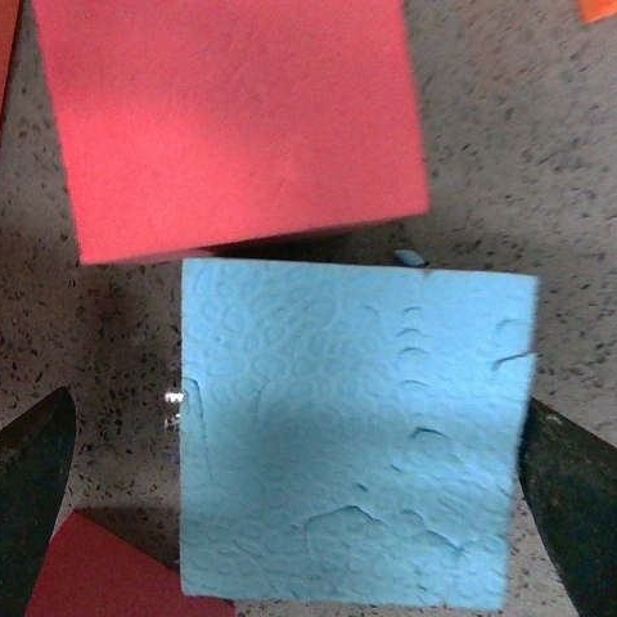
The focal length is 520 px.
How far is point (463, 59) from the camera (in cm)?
13.6
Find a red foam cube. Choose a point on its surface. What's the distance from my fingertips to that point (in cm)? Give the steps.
Where the fingertips would meet: pixel (290, 409), depth ≈ 10.2 cm
Red foam cube: pixel (220, 122), depth ≈ 7.9 cm
Forward = object depth - fingertip depth = 7.9 - 10.2 = -2.3 cm
Right of the fingertips ≈ -1.3 cm
Down from the fingertips ≈ -4.8 cm
Distance = √(forward² + right² + down²) = √((-2.3)² + (-1.3)² + (-4.8)²) = 5.5 cm
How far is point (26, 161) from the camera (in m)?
0.139
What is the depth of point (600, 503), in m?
0.079
